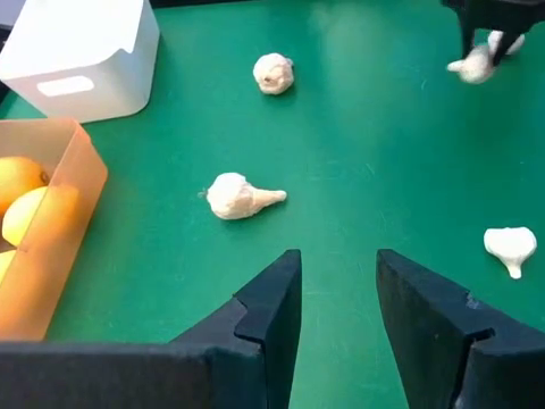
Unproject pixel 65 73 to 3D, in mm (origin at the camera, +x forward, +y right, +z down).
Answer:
(402, -214, -136)

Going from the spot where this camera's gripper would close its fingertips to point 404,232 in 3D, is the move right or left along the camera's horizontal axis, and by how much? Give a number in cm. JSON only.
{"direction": "right", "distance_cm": 9.8}

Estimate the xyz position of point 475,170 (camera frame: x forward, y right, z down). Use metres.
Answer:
(0.335, 0.194, -0.032)

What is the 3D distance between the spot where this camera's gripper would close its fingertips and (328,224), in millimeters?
233

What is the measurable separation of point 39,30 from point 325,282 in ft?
1.522

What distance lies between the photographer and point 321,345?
0.935ft

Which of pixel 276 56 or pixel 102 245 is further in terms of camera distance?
pixel 276 56

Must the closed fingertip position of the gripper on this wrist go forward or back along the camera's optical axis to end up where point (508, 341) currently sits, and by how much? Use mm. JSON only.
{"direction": "back", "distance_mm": 54}

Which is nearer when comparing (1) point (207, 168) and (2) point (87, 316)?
(2) point (87, 316)

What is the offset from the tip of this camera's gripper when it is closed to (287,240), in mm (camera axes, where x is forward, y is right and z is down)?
(230, -5, 13)

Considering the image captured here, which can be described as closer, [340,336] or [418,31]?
[340,336]

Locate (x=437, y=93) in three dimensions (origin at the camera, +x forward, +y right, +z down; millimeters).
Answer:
(394, 183, -123)

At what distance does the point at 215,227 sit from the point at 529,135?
0.323 meters

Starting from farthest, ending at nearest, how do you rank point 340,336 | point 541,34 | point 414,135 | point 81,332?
1. point 541,34
2. point 414,135
3. point 81,332
4. point 340,336

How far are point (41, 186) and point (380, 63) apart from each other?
1.296ft

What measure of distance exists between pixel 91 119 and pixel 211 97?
0.148 metres

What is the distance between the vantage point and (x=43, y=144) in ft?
1.326

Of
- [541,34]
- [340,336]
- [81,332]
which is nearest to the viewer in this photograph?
[340,336]

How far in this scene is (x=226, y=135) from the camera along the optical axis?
420mm

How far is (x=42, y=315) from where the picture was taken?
0.333 metres

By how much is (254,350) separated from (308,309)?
0.257 meters

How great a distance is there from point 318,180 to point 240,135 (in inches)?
4.31

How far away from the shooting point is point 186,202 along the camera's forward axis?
0.382 m

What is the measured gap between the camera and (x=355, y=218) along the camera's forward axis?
0.335 m

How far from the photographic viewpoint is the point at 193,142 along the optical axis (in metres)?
0.424

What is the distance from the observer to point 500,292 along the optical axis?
0.276 metres

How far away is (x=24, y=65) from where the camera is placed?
0.421 meters
